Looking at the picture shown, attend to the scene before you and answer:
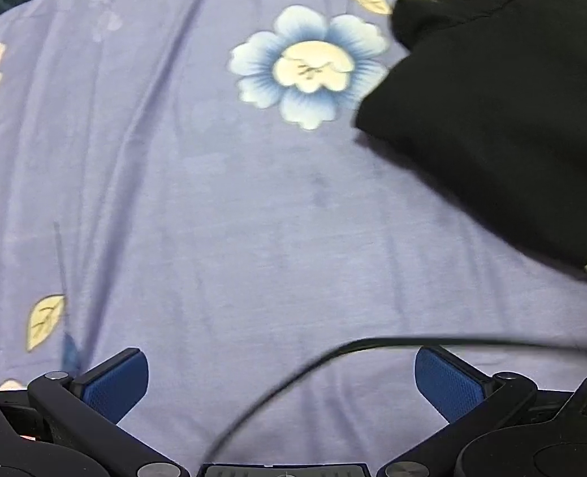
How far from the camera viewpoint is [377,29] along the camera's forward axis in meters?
0.339

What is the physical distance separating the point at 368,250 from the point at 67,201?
0.804ft

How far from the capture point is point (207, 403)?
0.258m

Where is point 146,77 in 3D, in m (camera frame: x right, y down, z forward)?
(-0.131, -0.146, 0.345)

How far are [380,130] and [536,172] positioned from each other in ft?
0.366

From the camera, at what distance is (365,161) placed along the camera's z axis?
1.005 feet

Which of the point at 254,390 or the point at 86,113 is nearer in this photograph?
the point at 254,390

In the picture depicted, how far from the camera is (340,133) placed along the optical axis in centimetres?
31.5

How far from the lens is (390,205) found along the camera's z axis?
0.964 ft

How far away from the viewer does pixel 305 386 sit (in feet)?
0.842

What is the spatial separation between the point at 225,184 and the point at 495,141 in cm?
19.3

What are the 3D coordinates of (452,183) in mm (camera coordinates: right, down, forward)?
(111, -39, 279)

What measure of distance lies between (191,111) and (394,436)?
0.288m

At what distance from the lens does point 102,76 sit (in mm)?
354

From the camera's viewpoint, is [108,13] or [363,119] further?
[108,13]

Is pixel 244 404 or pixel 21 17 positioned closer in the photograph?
pixel 244 404

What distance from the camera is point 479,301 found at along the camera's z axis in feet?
0.860

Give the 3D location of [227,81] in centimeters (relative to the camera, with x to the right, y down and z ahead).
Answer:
(-5.5, -13.3, 33.8)

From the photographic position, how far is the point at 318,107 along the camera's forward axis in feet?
1.063

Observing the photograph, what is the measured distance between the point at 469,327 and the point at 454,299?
21mm

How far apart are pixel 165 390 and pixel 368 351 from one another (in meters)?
0.137
